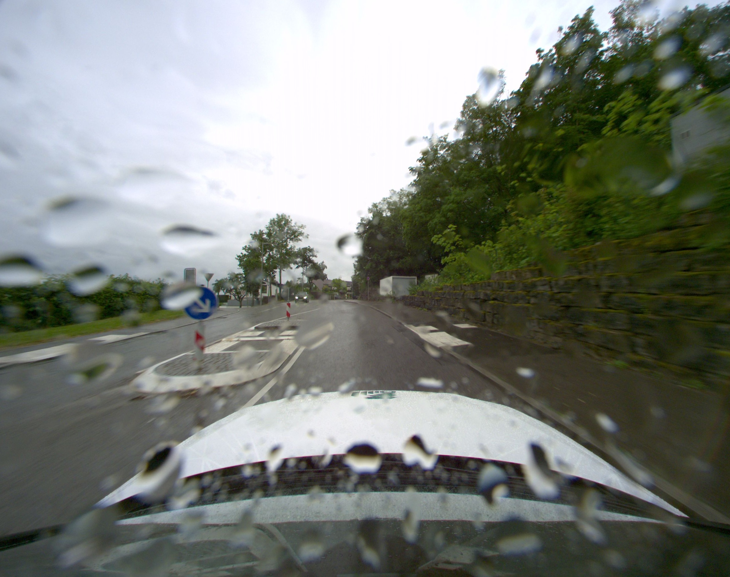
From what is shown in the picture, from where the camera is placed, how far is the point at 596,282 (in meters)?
5.78

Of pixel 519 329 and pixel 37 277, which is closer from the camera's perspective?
pixel 519 329

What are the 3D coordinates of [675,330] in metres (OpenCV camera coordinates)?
(4.61, 0.64, 4.12)

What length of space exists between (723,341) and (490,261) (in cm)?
779

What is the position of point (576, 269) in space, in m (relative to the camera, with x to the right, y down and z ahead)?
(4.86, -0.41, 6.43)

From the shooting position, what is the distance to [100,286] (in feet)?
51.7

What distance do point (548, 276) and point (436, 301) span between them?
8112 millimetres

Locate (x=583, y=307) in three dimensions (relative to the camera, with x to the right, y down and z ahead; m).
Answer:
(4.54, 0.43, 5.81)

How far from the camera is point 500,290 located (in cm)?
907

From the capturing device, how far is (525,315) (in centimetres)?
756

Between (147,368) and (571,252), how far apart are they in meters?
9.11

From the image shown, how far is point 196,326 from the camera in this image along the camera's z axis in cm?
481

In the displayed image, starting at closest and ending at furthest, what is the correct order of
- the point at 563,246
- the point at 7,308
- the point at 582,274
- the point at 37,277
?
1. the point at 582,274
2. the point at 563,246
3. the point at 7,308
4. the point at 37,277

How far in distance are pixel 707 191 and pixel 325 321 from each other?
11.3m

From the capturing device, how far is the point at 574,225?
7157 mm

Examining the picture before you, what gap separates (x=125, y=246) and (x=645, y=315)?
28.1 feet

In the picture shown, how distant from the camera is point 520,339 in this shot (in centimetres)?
681

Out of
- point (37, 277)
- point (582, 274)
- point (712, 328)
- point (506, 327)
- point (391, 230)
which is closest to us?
point (712, 328)

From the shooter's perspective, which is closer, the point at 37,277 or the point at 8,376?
the point at 8,376

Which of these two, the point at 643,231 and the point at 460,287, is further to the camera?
the point at 460,287

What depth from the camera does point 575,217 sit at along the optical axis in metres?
7.10

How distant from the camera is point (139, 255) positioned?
450cm

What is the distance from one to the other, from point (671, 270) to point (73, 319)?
22507mm
